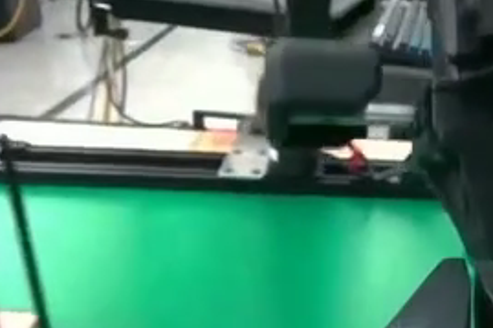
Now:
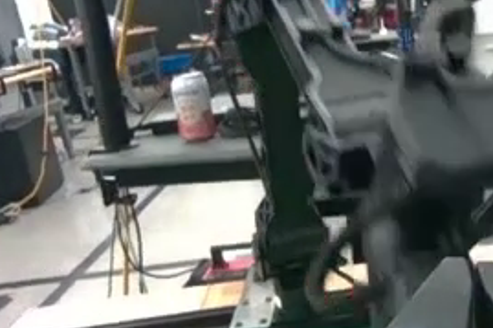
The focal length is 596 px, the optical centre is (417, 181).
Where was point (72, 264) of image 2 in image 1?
[44, 106]
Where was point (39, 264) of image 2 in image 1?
[8, 101]
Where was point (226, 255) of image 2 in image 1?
[208, 122]
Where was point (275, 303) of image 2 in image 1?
[271, 156]
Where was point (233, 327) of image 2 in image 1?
[223, 172]
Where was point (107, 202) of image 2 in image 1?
[96, 34]
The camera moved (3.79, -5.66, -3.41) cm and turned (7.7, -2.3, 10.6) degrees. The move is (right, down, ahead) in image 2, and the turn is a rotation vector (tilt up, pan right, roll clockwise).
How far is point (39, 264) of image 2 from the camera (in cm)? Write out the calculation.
In image 1: (8, 101)
Lens distortion: too large to triangulate
Estimated depth ≈ 299.3 cm
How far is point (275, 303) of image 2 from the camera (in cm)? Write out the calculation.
In image 1: (271, 156)
Lens distortion: small
Without the rotation = (271, 156) rotated by (-7.7, 2.3, -10.6) degrees = (300, 261)
Shift in y = 261 − 303 = -42 px
Pixels from centre = 261 − 181 = 80 px
Depth = (focal length × move down − pixels from centre × move ahead) ÷ shift = (596 × (-5.66) − 80 × (-3.41)) ÷ (-42) = (-3373.36 − (-272.8)) ÷ (-42) = -3100.56 ÷ (-42) = 73.8 cm
